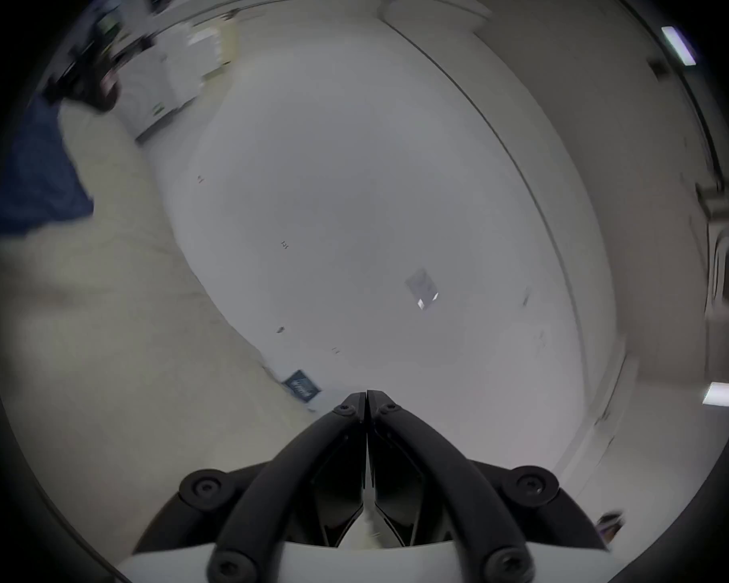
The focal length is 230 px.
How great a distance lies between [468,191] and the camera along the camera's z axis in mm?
1491

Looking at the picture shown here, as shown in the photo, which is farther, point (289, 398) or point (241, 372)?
point (289, 398)

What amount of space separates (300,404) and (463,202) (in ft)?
5.393

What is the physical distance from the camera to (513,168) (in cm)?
173.1

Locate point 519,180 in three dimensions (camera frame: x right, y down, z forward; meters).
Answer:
(1.519, -1.112, 1.738)

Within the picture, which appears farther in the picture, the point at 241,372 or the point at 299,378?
the point at 299,378

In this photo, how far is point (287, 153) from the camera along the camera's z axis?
1.123 meters

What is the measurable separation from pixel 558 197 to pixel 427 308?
203.4 centimetres

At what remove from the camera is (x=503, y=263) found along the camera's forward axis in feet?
5.174

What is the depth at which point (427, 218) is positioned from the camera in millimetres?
1374

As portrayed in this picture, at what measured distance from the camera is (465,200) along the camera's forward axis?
1.478 metres

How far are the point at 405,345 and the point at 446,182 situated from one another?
115.2 centimetres

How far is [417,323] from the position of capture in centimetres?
134.0

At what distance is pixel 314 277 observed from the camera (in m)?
1.171

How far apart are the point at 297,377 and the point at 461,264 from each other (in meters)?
1.239

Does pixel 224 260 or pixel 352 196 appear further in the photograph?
pixel 352 196

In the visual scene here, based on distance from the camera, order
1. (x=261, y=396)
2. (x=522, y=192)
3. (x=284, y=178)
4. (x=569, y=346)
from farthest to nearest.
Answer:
(x=569, y=346) → (x=522, y=192) → (x=284, y=178) → (x=261, y=396)

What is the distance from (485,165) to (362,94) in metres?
1.159

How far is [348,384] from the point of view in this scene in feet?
3.977

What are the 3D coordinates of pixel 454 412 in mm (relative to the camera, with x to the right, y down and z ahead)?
(653, 883, 1433)

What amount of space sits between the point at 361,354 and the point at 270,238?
31.34 inches

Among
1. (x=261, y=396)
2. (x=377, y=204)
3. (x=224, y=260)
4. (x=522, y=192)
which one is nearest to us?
(x=261, y=396)

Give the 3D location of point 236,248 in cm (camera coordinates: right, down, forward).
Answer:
(-66.0, -22.4, 104.8)
